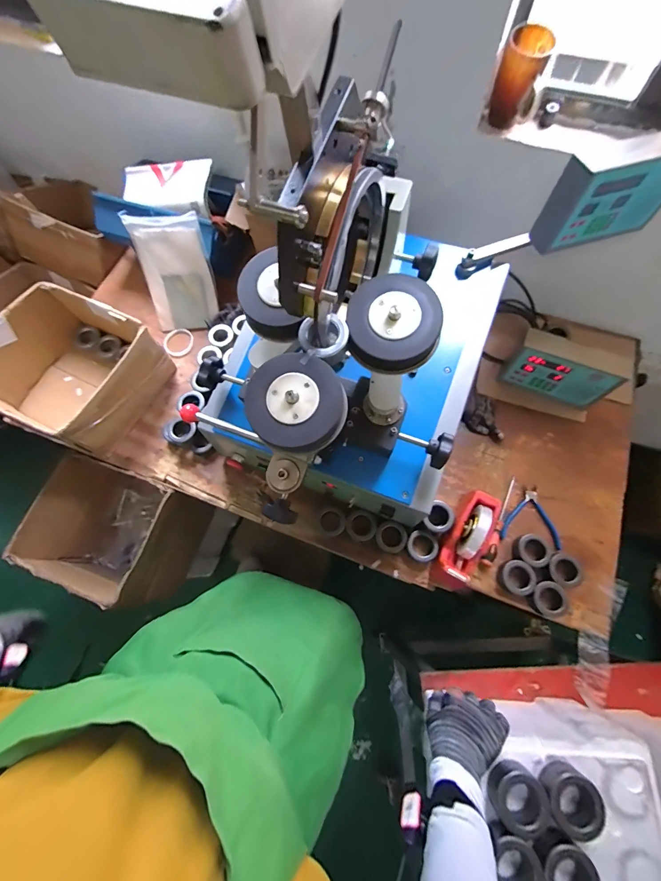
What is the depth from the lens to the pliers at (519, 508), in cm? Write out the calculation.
Opposite edges: (499, 535), (559, 535)
Real size across the line of sight ≈ 14.0 cm
Size in the image = 559 − 499 = 60 px
Focal length ≈ 350 px
Distance from the camera = focal length × real size ÷ size in the image = 350 × 14.0 ÷ 60 = 81.7 cm
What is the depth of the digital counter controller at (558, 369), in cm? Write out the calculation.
Opposite edges: (514, 354), (620, 387)
Real size across the line of sight ≈ 26.7 cm
Size in the image = √((620 − 514)² + (387 − 354)²) = 111 px
Distance from the camera = focal length × real size ÷ size in the image = 350 × 26.7 ÷ 111 = 84.2 cm
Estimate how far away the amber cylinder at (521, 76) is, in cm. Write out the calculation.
Opposite edges: (538, 24), (495, 129)
Real size across the line of sight ≈ 21.4 cm
Size in the image = √((538 − 495)² + (129 − 24)²) = 113 px
Distance from the camera = focal length × real size ÷ size in the image = 350 × 21.4 ÷ 113 = 66.3 cm
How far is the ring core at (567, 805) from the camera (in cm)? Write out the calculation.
Opposite edges: (552, 759), (592, 840)
Real size across the line of sight ≈ 12.2 cm
Size in the image = √((592 − 552)² + (840 − 759)²) = 90 px
Distance from the camera = focal length × real size ÷ size in the image = 350 × 12.2 ÷ 90 = 47.4 cm
